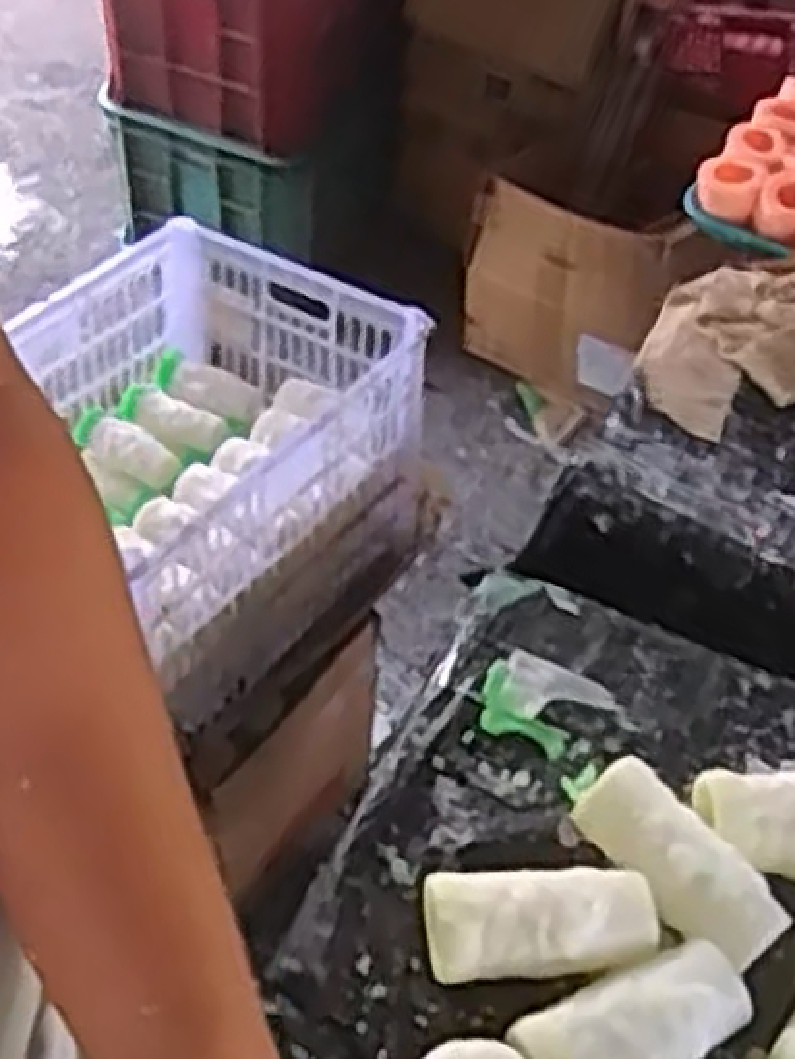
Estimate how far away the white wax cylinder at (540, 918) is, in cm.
69.7
